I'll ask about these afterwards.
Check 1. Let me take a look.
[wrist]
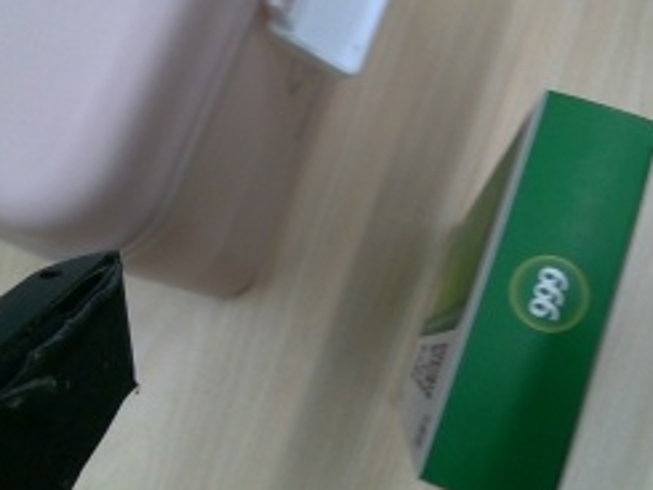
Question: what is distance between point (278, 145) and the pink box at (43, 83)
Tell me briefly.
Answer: 10.5 cm or so.

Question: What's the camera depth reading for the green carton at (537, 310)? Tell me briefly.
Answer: About 12.2 cm.

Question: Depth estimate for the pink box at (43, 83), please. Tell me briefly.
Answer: It's roughly 13.9 cm from the lens.

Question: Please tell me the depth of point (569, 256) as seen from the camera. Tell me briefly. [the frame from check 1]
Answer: Its depth is about 12.3 cm.

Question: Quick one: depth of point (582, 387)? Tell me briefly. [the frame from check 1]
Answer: I'd estimate 11.7 cm.

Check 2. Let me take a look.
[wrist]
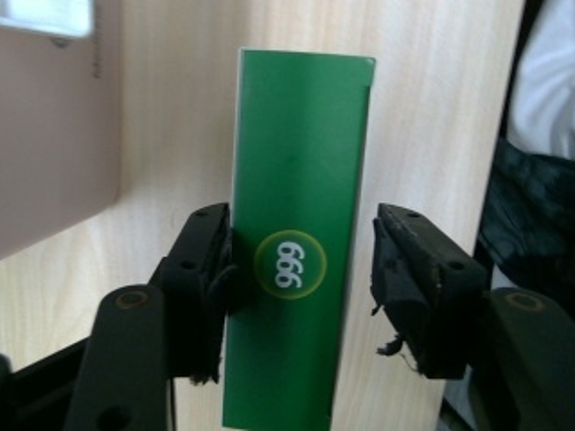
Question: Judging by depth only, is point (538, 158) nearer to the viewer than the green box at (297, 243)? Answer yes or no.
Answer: No.

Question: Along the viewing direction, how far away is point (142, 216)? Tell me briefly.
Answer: Depth: 23.5 cm.

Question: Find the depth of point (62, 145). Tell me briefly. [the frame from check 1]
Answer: The depth is 13.5 cm.

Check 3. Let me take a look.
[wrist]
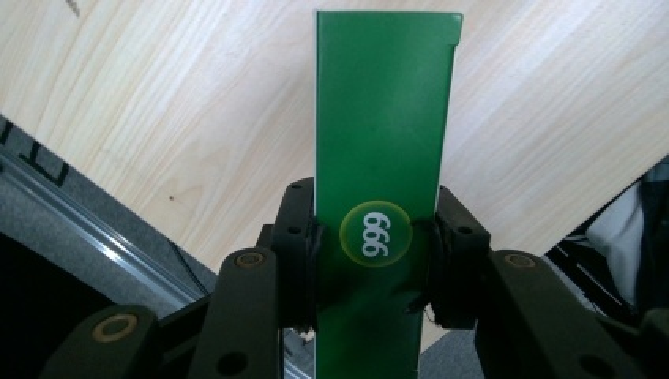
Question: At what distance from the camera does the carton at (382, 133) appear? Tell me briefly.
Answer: It's 7.8 cm away.

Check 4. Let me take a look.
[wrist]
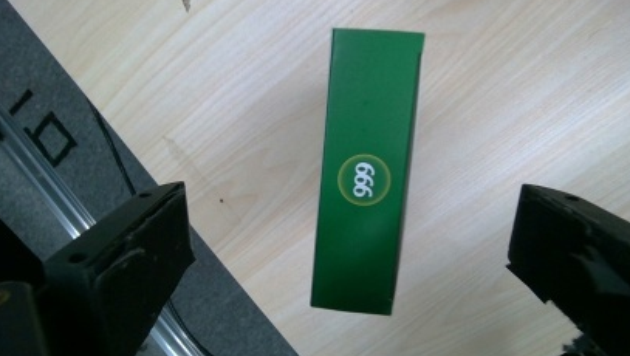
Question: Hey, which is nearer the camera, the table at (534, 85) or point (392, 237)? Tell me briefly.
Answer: Point (392, 237) is in front.

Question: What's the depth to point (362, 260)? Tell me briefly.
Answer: Close to 11.3 cm.

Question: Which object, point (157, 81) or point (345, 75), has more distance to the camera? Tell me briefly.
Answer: Point (157, 81) is more distant.

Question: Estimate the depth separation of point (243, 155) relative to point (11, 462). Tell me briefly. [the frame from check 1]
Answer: Estimated 13.3 cm.

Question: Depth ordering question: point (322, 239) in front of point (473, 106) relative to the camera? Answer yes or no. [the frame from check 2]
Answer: Yes.

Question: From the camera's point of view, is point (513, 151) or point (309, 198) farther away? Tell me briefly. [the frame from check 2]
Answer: point (513, 151)

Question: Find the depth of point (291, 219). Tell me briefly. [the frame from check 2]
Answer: Its depth is about 8.0 cm.

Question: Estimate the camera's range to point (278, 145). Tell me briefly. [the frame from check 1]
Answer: About 23.2 cm from the camera.

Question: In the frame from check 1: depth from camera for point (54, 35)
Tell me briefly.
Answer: It's about 14.1 cm away.

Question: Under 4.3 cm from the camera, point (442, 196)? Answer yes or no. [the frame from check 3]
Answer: No.

